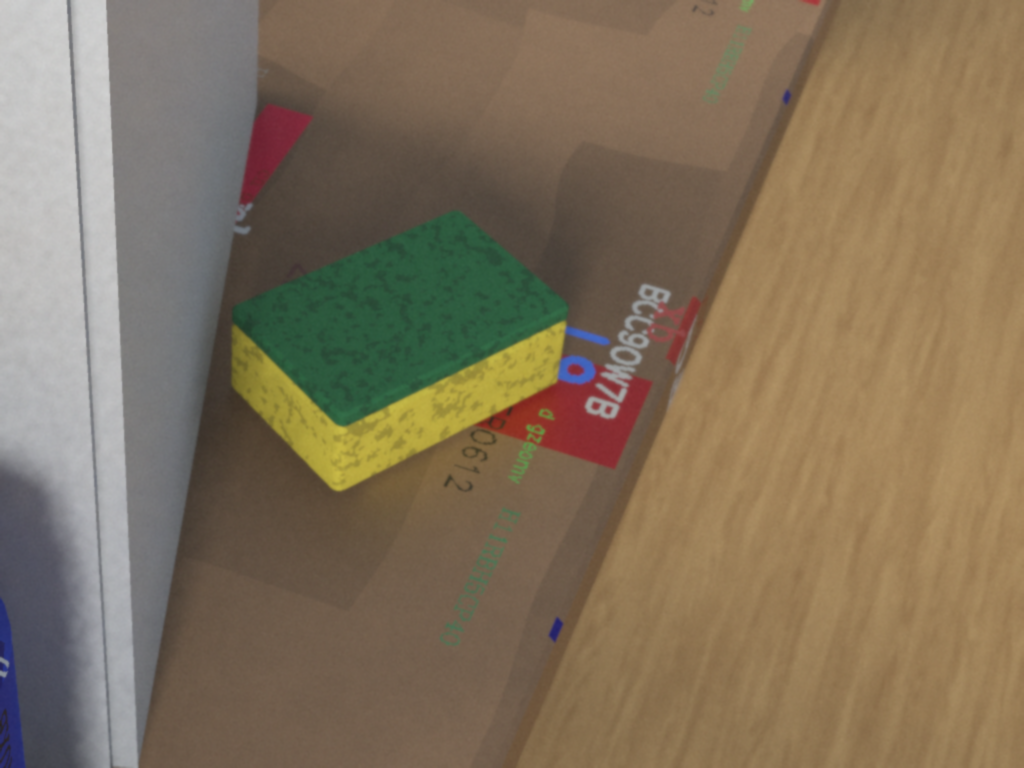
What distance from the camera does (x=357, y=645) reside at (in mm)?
572

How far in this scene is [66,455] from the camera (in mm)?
451

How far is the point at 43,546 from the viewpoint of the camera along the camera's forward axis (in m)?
0.472

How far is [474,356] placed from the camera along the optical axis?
2.016 feet

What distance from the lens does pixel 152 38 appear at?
444mm

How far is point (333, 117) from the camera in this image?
2.449 feet

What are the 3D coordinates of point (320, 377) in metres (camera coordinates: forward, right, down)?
(0.599, -0.056, -0.002)

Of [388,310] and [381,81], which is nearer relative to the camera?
[388,310]

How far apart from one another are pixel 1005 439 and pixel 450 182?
1.388 metres

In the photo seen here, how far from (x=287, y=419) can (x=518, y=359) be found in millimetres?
73

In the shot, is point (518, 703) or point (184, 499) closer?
point (518, 703)

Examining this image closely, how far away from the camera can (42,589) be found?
18.99 inches

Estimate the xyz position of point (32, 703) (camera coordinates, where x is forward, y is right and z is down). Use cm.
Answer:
(51.2, -11.9, 7.9)

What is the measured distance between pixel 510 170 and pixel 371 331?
0.457 ft

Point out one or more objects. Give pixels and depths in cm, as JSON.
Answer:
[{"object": "sponge", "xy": [396, 347], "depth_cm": 61.2}]

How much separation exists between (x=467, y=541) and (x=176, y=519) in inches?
3.33

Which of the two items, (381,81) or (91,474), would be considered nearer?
(91,474)

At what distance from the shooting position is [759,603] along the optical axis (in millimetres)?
1828
